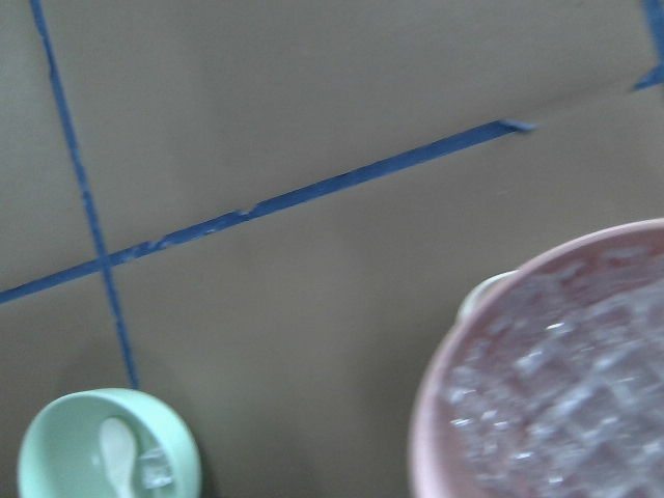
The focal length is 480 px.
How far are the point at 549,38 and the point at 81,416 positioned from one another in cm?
37.8

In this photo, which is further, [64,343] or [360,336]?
[64,343]

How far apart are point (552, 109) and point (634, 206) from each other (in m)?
0.07

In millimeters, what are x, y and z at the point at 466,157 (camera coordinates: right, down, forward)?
(79, -53, 282)

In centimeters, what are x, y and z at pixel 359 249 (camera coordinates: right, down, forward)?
(1.7, 0.1, 30.3)

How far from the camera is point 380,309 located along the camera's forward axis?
0.984ft

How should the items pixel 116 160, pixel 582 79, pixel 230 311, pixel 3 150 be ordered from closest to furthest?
pixel 582 79
pixel 230 311
pixel 116 160
pixel 3 150

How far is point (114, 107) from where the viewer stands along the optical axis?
0.35m

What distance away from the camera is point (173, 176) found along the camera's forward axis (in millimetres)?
340

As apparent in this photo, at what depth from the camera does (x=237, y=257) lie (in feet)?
1.08

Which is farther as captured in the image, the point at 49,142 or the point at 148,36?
the point at 49,142

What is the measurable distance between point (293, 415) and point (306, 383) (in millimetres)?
24

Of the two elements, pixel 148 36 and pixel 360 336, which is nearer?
pixel 360 336

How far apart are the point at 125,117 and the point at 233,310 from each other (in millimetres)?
164

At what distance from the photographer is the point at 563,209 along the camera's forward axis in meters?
0.27

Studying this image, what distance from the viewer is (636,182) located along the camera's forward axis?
0.26 metres

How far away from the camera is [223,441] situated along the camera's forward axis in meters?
0.34

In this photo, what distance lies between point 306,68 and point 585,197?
184 millimetres

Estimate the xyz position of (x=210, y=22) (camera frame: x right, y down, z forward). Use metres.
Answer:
(-0.083, -0.153, 0.326)

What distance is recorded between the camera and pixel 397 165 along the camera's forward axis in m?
0.29

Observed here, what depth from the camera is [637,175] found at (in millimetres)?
257

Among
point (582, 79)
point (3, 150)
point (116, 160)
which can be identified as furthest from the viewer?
point (3, 150)

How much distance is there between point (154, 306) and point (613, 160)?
31.1 centimetres
